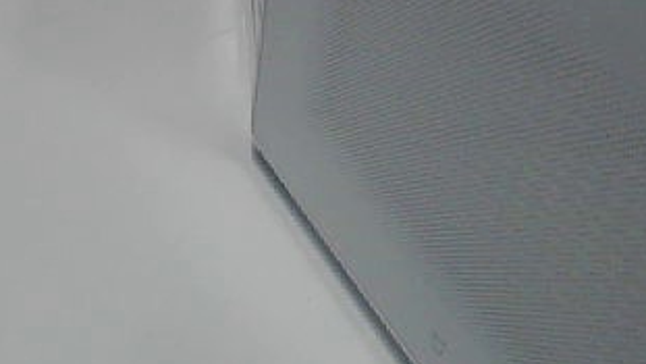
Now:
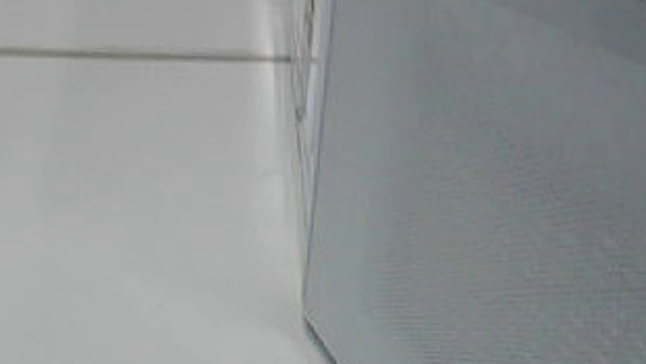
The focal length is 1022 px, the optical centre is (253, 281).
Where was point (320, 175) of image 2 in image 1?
[268, 2]
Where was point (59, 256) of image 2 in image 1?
[30, 93]
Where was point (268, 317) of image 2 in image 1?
[220, 147]
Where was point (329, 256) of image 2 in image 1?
[274, 80]
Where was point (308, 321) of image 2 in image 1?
[256, 147]
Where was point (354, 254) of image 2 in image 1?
[295, 73]
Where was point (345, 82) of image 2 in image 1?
out of view
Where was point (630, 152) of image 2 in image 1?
out of view
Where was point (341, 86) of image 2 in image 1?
out of view
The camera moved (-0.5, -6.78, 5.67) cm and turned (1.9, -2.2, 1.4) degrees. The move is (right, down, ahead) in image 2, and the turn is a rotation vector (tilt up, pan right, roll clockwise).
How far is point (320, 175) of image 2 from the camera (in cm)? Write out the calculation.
In image 1: (268, 2)
Lens distortion: small
With the camera's turn undone = (268, 2) rotated by (-1.9, 2.2, -1.4) degrees = (301, 37)
Parallax in y = 37 − 175 = -138 px
Pixels from centre = 37 − 281 = -244 px
Depth = (focal length × move down − pixels from centre × move ahead) ÷ parallax = (1022 × (-6.78) − (-244) × 5.67) ÷ (-138) = (-6929.16 − (-1383.48)) ÷ (-138) = -5545.68 ÷ (-138) = 40.2 cm
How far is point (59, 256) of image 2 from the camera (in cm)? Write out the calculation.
In image 1: (30, 93)
Lens distortion: small
With the camera's turn undone = (30, 93) rotated by (-1.9, 2.2, -1.4) degrees = (68, 134)
Parallax in y = 134 − 256 = -122 px
Pixels from centre = 134 − 281 = -147 px
Depth = (focal length × move down − pixels from centre × move ahead) ÷ parallax = (1022 × (-6.78) − (-147) × 5.67) ÷ (-122) = (-6929.16 − (-833.49)) ÷ (-122) = -6095.67 ÷ (-122) = 50.0 cm
